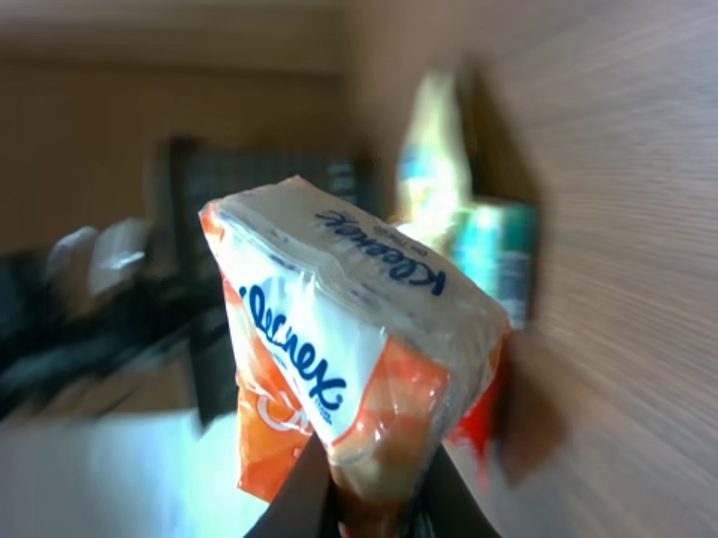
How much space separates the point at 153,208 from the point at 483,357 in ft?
3.16

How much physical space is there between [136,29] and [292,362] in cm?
103.3

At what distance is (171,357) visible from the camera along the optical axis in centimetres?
47.9

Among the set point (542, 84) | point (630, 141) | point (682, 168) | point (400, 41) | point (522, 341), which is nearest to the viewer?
point (682, 168)

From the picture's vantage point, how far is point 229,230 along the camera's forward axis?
8.7 cm

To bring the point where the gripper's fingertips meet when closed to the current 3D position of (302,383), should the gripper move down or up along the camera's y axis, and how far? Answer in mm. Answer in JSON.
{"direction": "up", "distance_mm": 17}

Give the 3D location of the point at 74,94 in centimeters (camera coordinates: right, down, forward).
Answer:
(-52.6, -32.3, 91.1)

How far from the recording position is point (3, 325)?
0.42m

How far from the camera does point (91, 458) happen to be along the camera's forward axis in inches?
97.18

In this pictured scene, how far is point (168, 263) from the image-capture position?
586mm

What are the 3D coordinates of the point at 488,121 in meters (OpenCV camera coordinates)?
(0.086, -0.097, 0.316)

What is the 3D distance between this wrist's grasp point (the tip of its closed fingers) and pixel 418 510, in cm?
2.6

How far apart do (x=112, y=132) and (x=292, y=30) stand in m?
0.39

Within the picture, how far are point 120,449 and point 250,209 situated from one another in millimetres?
2832

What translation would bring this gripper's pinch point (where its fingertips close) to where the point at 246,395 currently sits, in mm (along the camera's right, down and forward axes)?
(-26, -9, 5)

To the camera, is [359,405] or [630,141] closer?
[359,405]

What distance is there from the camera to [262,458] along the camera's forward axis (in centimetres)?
10.2

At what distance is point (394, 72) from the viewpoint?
547 mm

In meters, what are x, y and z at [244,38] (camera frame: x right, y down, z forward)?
(-0.220, -0.447, 0.943)

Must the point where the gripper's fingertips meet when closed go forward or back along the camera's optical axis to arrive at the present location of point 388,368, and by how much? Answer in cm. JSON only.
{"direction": "back", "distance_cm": 2.7}

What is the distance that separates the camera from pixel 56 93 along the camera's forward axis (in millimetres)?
907

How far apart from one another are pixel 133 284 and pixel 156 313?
3.3 cm

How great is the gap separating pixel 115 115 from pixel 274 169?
0.48 meters

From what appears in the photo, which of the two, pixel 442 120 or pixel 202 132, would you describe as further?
pixel 202 132

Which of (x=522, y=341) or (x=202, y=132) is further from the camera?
(x=202, y=132)

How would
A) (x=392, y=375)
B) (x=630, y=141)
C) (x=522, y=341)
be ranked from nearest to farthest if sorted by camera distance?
(x=392, y=375), (x=630, y=141), (x=522, y=341)

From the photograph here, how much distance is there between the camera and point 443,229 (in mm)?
304
